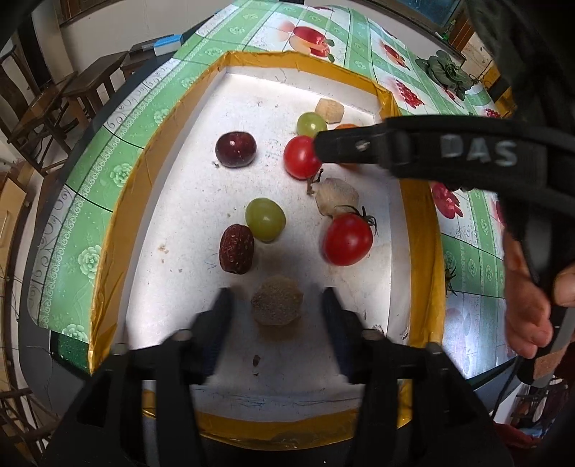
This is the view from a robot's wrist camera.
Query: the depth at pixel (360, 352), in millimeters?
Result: about 70mm
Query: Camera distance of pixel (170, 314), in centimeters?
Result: about 11.8cm
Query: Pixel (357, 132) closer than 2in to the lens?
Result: no
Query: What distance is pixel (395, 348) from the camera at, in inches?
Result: about 2.8in
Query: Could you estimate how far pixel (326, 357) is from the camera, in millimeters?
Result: about 125mm
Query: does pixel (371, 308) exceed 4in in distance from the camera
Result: yes
